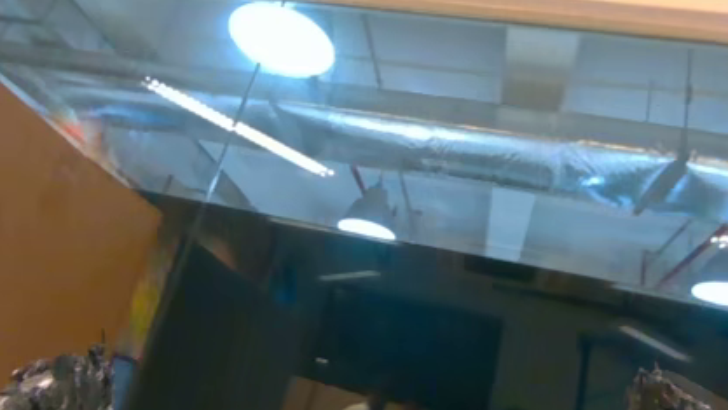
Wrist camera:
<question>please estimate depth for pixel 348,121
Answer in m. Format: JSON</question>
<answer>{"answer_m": 2.638}</answer>
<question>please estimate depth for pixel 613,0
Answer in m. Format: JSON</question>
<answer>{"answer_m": 1.045}</answer>
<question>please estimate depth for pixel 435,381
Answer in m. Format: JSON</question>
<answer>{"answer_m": 0.931}</answer>
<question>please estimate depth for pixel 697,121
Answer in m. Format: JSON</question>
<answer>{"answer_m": 2.359}</answer>
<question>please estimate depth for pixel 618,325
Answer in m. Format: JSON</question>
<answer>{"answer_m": 0.924}</answer>
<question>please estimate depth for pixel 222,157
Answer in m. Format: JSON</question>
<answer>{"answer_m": 2.948}</answer>
